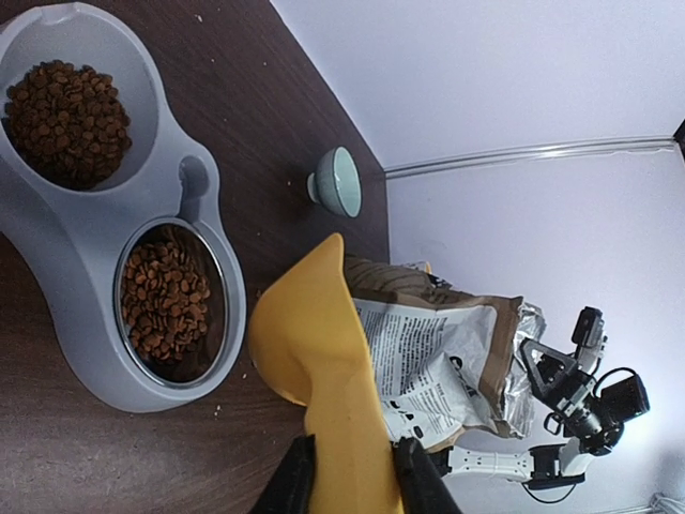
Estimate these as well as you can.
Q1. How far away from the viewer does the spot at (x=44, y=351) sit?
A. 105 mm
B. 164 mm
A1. B. 164 mm

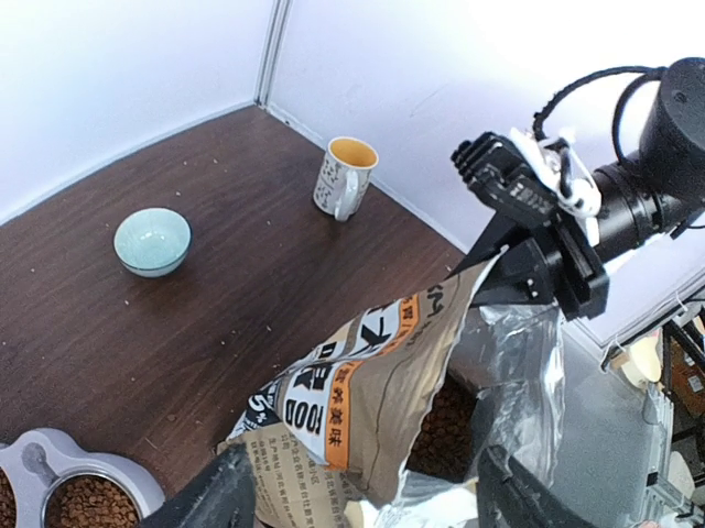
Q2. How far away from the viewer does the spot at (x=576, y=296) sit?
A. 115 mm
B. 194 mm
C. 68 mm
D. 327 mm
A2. B. 194 mm

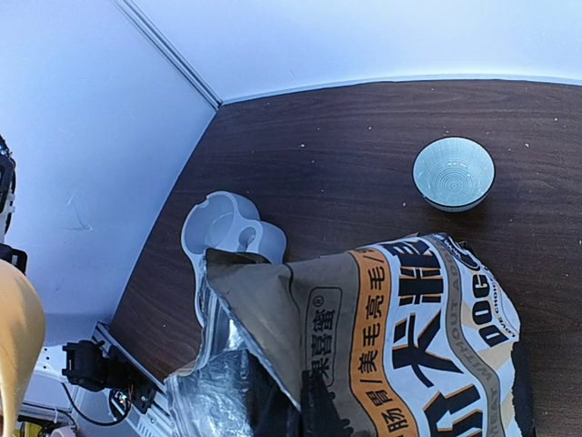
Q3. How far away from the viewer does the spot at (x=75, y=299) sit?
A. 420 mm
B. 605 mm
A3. B. 605 mm

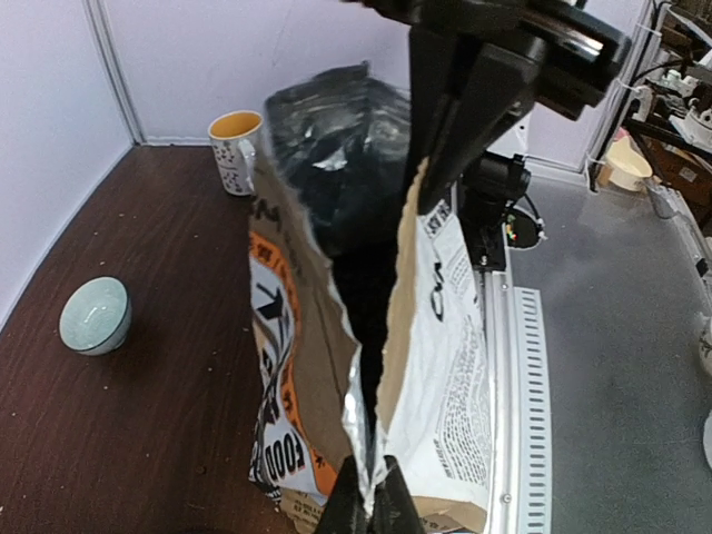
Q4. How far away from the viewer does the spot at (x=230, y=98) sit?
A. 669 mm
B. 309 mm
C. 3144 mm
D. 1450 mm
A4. A. 669 mm

